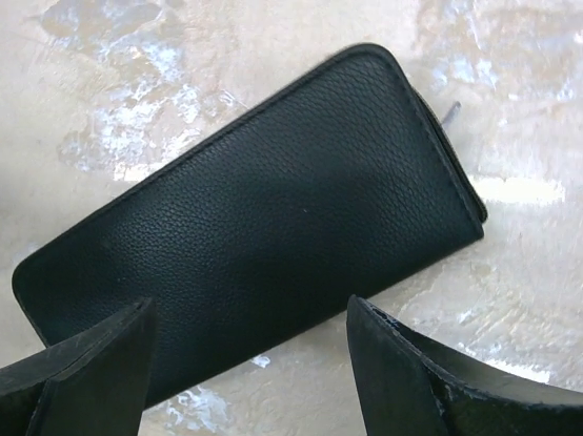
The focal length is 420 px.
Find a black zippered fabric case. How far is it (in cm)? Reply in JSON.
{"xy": [334, 191], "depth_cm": 17.9}
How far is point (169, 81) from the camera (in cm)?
23.6
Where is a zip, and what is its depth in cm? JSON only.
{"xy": [481, 209], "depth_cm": 17.6}
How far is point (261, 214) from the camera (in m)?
0.187
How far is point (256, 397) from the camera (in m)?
0.228
